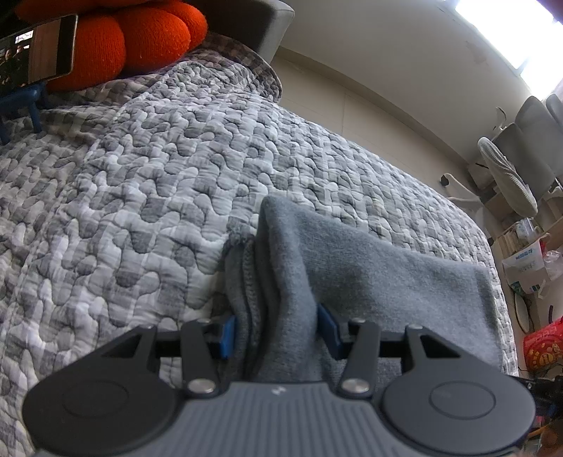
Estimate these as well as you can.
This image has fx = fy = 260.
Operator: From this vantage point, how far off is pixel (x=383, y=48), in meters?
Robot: 1.423 m
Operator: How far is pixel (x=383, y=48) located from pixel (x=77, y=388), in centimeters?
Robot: 221.3 cm
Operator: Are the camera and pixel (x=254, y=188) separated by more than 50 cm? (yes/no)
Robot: no
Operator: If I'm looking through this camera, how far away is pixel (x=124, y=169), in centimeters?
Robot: 19.0 cm
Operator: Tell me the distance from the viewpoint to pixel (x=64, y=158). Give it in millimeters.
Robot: 186 mm
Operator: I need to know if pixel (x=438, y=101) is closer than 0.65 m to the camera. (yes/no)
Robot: no
